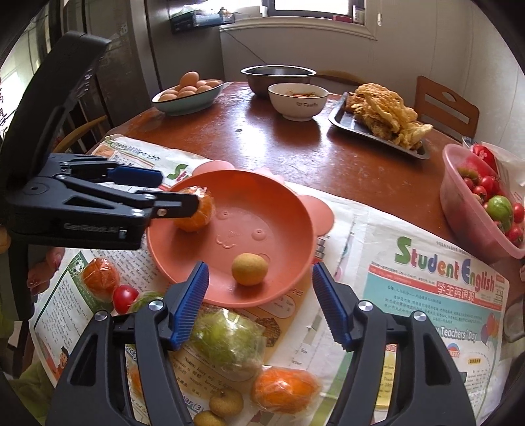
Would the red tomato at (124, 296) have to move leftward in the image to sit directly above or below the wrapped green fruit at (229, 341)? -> No.
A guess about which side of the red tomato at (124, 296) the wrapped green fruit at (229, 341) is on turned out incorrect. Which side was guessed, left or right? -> Left.
